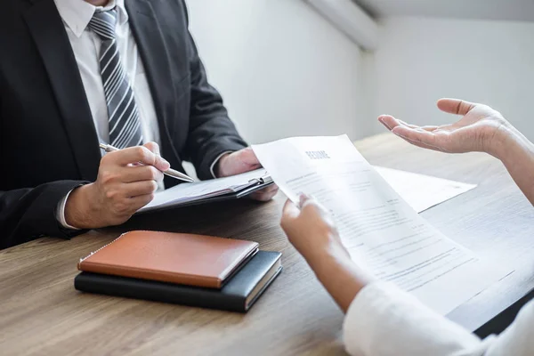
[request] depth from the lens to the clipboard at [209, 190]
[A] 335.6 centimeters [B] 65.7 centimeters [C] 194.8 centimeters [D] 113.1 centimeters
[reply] D
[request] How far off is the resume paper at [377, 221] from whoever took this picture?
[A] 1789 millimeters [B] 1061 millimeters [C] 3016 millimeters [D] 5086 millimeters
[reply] B
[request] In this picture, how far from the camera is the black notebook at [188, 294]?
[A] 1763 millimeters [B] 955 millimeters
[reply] B
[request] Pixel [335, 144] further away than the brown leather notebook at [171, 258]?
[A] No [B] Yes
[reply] B
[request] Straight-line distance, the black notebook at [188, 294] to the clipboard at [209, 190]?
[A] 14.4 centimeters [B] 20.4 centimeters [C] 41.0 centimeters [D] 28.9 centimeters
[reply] B
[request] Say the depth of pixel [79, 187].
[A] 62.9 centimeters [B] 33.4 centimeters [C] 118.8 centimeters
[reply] C
